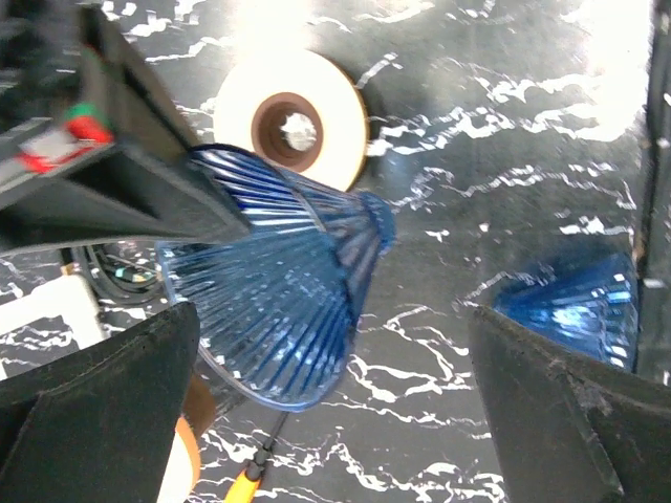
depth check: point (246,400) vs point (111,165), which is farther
point (246,400)
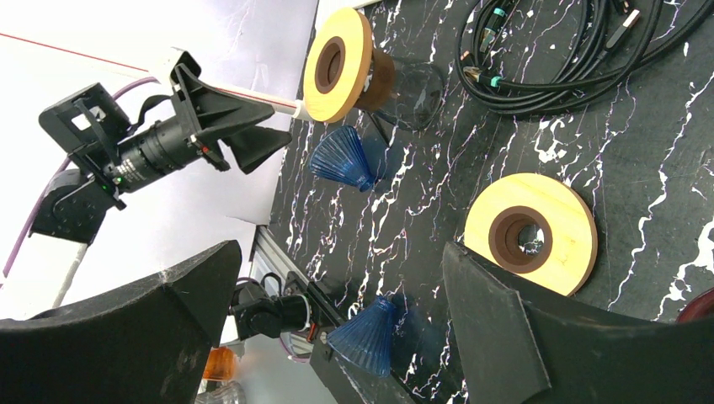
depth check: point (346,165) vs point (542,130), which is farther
point (346,165)
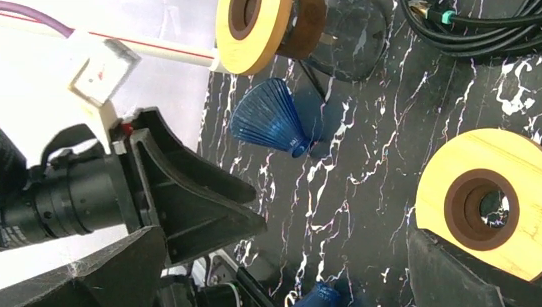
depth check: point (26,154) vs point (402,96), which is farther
point (26,154)
